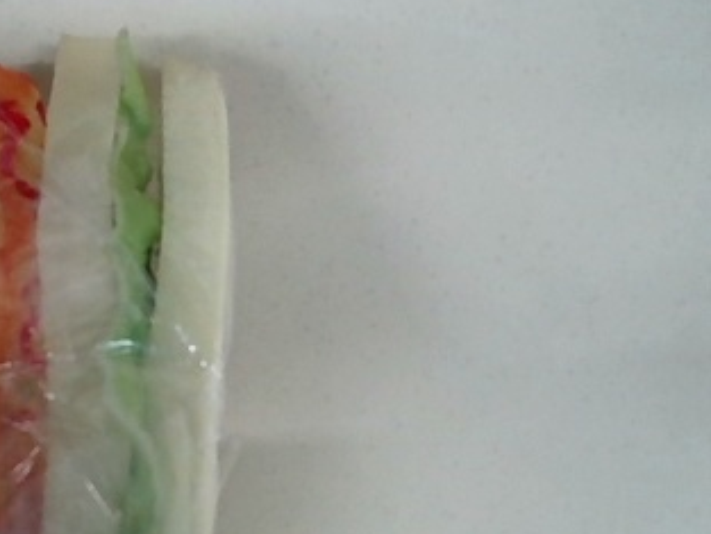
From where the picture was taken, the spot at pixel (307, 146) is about 18.5 cm away.
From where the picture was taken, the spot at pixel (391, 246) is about 19.4 cm away.
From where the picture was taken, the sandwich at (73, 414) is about 11.8 cm away.
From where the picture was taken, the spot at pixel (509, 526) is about 22.0 cm away.
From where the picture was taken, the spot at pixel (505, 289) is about 20.2 cm away.
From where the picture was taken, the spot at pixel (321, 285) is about 19.4 cm away.
